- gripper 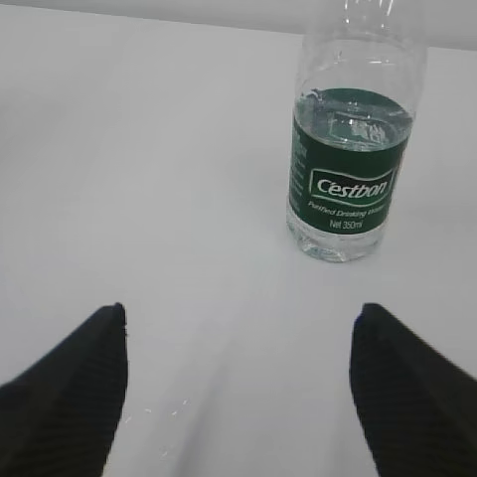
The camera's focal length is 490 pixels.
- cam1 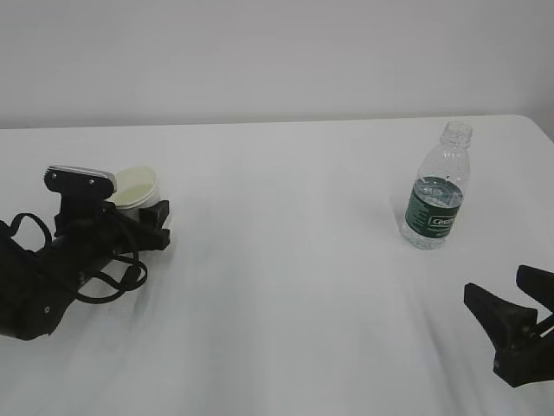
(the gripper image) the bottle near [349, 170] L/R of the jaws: right
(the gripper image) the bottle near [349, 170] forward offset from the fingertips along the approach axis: 120 millimeters
